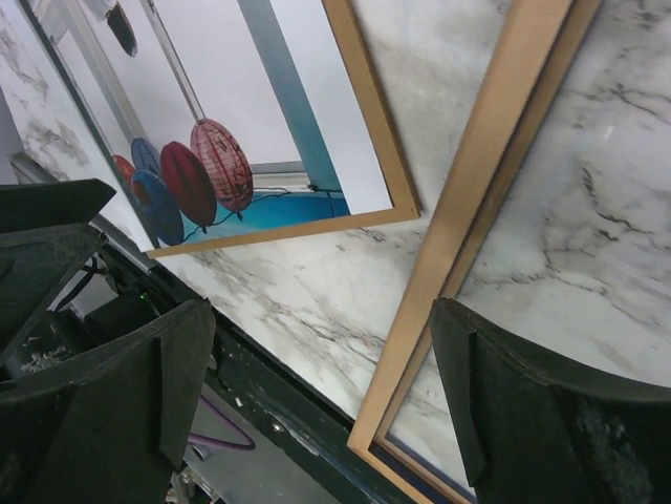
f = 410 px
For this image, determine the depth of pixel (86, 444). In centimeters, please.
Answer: The depth is 7.3 centimeters.
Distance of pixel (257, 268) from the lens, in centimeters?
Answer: Estimated at 29.9 centimeters.
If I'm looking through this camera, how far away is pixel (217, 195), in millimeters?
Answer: It's roughly 275 millimeters from the lens.
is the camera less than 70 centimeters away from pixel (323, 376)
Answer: yes
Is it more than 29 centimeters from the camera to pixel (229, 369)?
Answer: yes
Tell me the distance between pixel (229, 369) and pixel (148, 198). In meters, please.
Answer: 0.187 meters or so.
